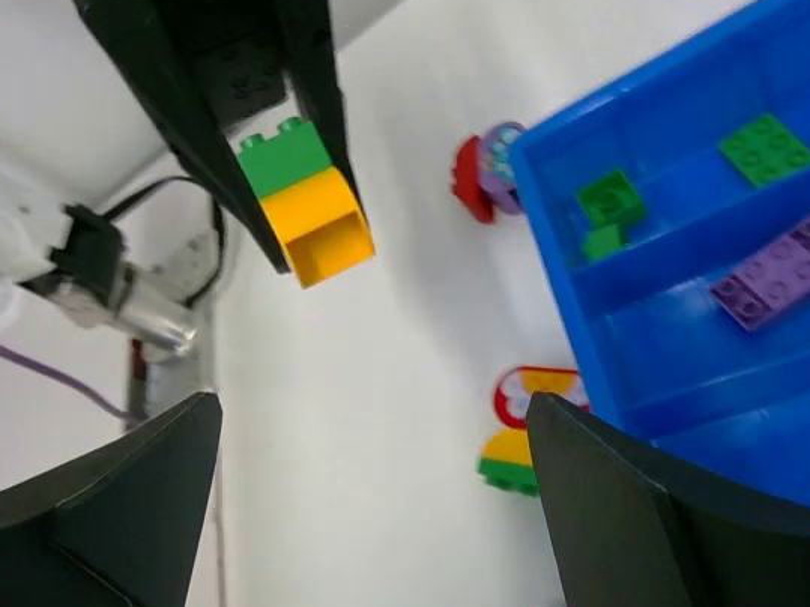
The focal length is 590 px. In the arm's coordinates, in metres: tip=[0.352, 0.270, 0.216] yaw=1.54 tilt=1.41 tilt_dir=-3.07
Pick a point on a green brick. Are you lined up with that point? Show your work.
Green brick: at (607, 202)
Where the gripper would land, going straight down: (606, 539)
Error right in the image ≈ 0.045 m
Error up in the image ≈ 0.196 m
Image right, in the arm's axes = (cos(yaw), sin(yaw)) = (cos(1.54), sin(1.54)) = (0.031, 1.000)
Image up, in the arm's axes = (-sin(yaw), cos(yaw)) = (-1.000, 0.031)
Move = error right × image right + error up × image up = 0.045 × (0.031, 1.000) + 0.196 × (-1.000, 0.031) = (-0.195, 0.051) m
Goal = tip + move = (0.352, 0.270) + (-0.195, 0.051) = (0.157, 0.321) m
Length of the move = √((-0.195)² + 0.051²) = 0.202 m
Lined up (within 0.02 m)? 0.202 ≥ 0.02, so no
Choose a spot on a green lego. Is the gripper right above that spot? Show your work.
Green lego: at (274, 164)
Where the gripper would land, going straight down: (606, 539)
Error right in the image ≈ -0.046 m
Error up in the image ≈ 0.111 m
Image right, in the arm's axes = (cos(yaw), sin(yaw)) = (cos(1.54), sin(1.54)) = (0.031, 1.000)
Image up, in the arm's axes = (-sin(yaw), cos(yaw)) = (-1.000, 0.031)
Move = error right × image right + error up × image up = -0.046 × (0.031, 1.000) + 0.111 × (-1.000, 0.031) = (-0.112, -0.043) m
Goal = tip + move = (0.352, 0.270) + (-0.112, -0.043) = (0.240, 0.227) m
Length of the move = √((-0.112)² + (-0.043)²) = 0.120 m
Lined up (within 0.02 m)? 0.120 ≥ 0.02, so no
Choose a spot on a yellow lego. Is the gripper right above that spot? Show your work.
Yellow lego: at (317, 221)
Where the gripper would land, going straight down: (606, 539)
Error right in the image ≈ -0.033 m
Error up in the image ≈ 0.083 m
Image right, in the arm's axes = (cos(yaw), sin(yaw)) = (cos(1.54), sin(1.54)) = (0.031, 1.000)
Image up, in the arm's axes = (-sin(yaw), cos(yaw)) = (-1.000, 0.031)
Move = error right × image right + error up × image up = -0.033 × (0.031, 1.000) + 0.083 × (-1.000, 0.031) = (-0.084, -0.030) m
Goal = tip + move = (0.352, 0.270) + (-0.084, -0.030) = (0.268, 0.240) m
Length of the move = √((-0.084)² + (-0.030)²) = 0.089 m
Lined up (within 0.02 m)? 0.089 ≥ 0.02, so no
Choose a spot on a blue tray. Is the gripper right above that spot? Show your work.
Blue tray: at (755, 406)
Where the gripper would land, going straight down: (606, 539)
Error right in the image ≈ 0.086 m
Error up in the image ≈ 0.053 m
Image right, in the arm's axes = (cos(yaw), sin(yaw)) = (cos(1.54), sin(1.54)) = (0.031, 1.000)
Image up, in the arm's axes = (-sin(yaw), cos(yaw)) = (-1.000, 0.031)
Move = error right × image right + error up × image up = 0.086 × (0.031, 1.000) + 0.053 × (-1.000, 0.031) = (-0.050, 0.088) m
Goal = tip + move = (0.352, 0.270) + (-0.050, 0.088) = (0.302, 0.358) m
Length of the move = √((-0.050)² + 0.088²) = 0.101 m
Lined up (within 0.02 m)? 0.101 ≥ 0.02, so no
